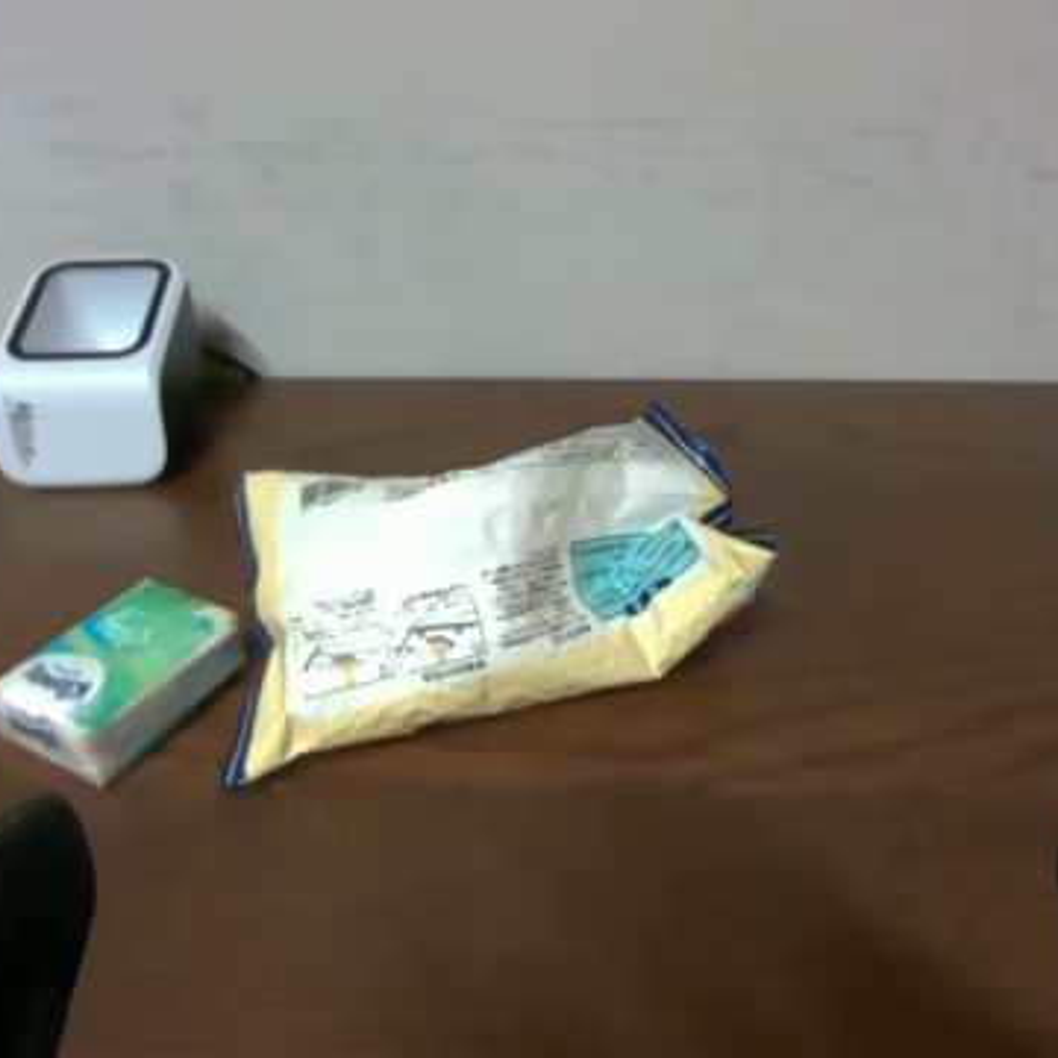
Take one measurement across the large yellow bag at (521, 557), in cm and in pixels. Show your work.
Actual span ≈ 18.0 cm
Endpoints: (255, 626), (730, 504)
Span in pixels = √((730 - 255)² + (626 - 504)²) = 490 px
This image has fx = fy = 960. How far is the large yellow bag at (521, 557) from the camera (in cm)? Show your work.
Depth = focal length × actual span / span in pixels = 960 × 18.0 / 490 = 35.3 cm
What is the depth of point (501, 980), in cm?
25.6
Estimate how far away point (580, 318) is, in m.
0.584
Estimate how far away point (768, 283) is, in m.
0.571
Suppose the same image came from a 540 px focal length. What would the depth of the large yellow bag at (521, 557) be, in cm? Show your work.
Depth = focal length × actual span / span in pixels = 540 × 18.0 / 490 = 19.8 cm
